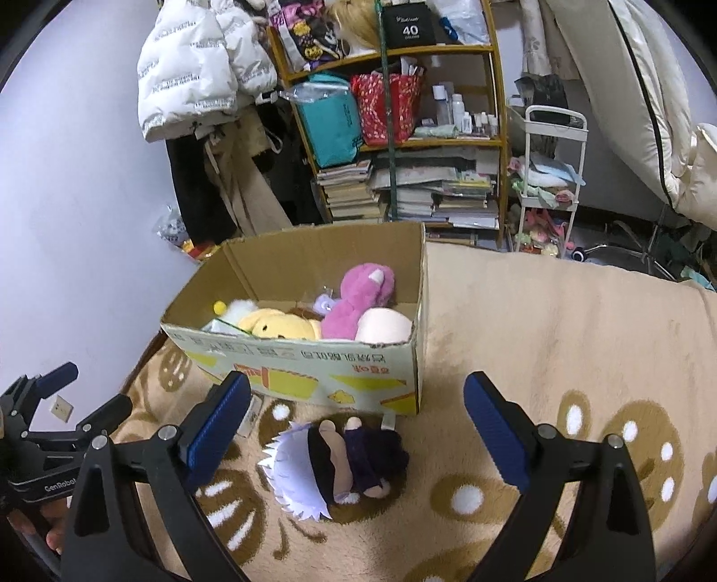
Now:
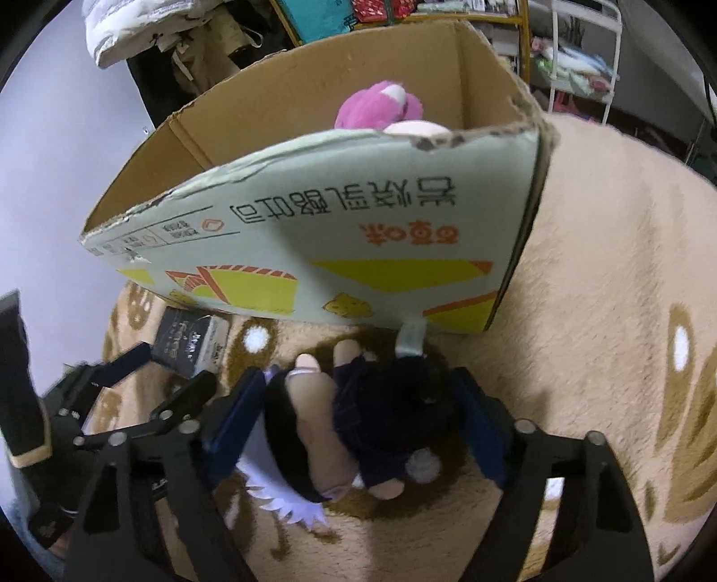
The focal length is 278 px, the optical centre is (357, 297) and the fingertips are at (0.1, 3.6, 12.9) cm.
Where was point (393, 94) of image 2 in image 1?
[376, 278]
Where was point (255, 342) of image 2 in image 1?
[280, 414]
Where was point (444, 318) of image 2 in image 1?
[392, 406]
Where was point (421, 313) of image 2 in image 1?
[378, 402]
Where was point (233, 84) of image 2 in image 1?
[274, 238]
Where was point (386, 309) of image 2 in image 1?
[361, 399]
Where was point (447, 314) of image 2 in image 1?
[393, 403]
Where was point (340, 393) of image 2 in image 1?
[348, 443]
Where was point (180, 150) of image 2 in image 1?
[230, 271]
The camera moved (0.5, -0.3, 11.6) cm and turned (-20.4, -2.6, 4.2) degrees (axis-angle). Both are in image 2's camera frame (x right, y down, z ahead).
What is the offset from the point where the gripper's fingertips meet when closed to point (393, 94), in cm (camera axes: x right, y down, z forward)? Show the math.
Same point in image 1: (376, 278)
Lens distortion: too large to triangulate
Estimated depth: about 11.2 cm
Right of the camera: about 1.9 cm
Down from the camera: about -10.3 cm
From the fingertips = (right, down, depth) - fingertips = (1.9, -10.3, 11.2) - (0.1, 3.6, 12.9) = (1.8, -13.9, -1.7) cm
Between the fingers? no
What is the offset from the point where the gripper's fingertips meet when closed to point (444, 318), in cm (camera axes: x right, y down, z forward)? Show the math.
Same point in image 1: (392, 406)
Lens distortion: small
Corrected for the turn = (392, 406) rotated by (20.4, 2.6, -4.2) degrees = (406, 299)
Shift in x = 406 - 444 = -38 px
Pixels from centre = 406 - 357 = 49 px
Depth = (focal length * move right - pixels from centre * move ahead) / shift = (278 * 0.5 - 49 * 11.6) / (-38) = (139 - 568.4) / (-38) = -429.4 / (-38) = 11.3 cm
Right of the camera: about 3.7 cm
Down from the camera: about 0.9 cm
From the fingertips = (right, down, depth) - fingertips = (3.7, 0.9, 11.3) - (0.1, 3.6, 12.9) = (3.6, -2.7, -1.6) cm
Between the fingers? no
